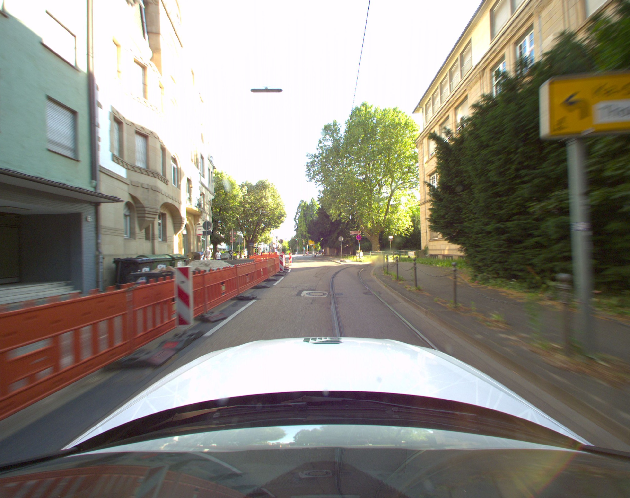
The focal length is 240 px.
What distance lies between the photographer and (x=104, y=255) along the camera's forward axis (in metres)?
9.99

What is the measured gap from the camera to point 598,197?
4171 millimetres

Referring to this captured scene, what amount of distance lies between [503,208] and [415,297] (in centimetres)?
340

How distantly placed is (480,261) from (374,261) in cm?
1971

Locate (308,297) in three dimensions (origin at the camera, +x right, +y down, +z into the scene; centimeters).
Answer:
(-34, 161, 772)

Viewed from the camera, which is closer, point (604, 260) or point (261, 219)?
point (604, 260)

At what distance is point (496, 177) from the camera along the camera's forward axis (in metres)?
6.16

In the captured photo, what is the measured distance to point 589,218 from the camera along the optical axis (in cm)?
490

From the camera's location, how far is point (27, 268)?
8983 millimetres

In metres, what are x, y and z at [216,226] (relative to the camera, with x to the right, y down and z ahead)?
(-15.79, -3.12, 36.07)

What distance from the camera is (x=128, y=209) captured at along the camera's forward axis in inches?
479

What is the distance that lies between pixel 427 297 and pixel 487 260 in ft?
8.89

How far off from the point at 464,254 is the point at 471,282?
118 centimetres

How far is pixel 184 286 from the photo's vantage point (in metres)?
4.20

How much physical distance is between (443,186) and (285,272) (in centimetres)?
1089

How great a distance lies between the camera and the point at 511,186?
238 inches

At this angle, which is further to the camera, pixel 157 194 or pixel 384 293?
pixel 157 194

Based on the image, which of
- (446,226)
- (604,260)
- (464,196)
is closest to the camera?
(604,260)

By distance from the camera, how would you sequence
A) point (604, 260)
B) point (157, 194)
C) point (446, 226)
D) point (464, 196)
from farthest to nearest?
point (157, 194) > point (446, 226) > point (464, 196) > point (604, 260)

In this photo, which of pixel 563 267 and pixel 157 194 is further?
pixel 157 194

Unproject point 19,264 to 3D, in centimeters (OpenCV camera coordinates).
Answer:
(-1132, 62, 891)

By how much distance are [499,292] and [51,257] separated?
15600 mm

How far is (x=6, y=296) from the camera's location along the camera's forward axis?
277 inches
